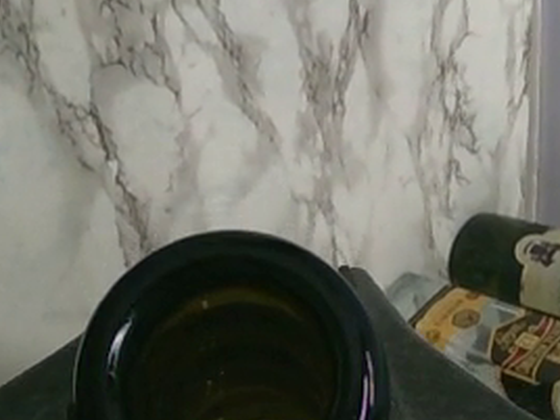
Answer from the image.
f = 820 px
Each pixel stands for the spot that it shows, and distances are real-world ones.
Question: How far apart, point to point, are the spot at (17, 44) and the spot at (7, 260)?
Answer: About 0.105 metres

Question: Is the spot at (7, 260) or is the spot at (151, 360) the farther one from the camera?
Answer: The spot at (7, 260)

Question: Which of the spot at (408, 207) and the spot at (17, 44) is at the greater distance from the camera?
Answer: The spot at (408, 207)

